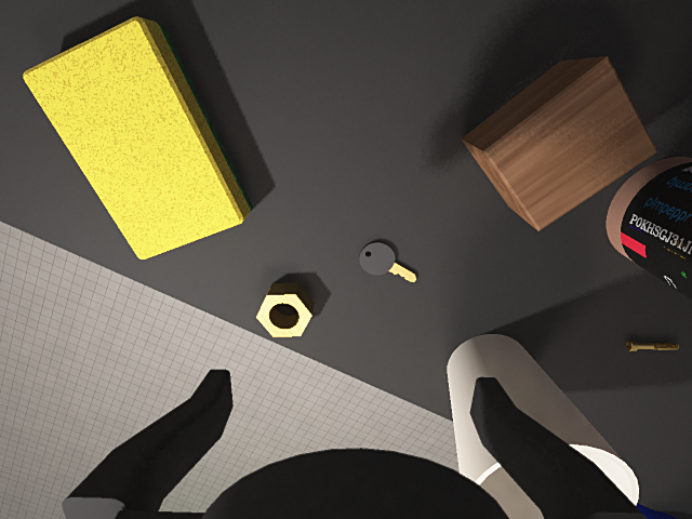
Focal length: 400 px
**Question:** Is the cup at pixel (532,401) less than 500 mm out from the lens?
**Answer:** Yep

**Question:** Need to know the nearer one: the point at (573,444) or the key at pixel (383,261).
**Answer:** The point at (573,444)

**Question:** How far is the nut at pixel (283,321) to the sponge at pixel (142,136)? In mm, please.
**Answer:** Approx. 141 mm

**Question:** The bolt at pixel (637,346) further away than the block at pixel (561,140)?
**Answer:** Yep

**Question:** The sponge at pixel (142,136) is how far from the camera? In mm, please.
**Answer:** Approx. 209 mm

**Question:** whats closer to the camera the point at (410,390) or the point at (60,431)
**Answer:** The point at (410,390)

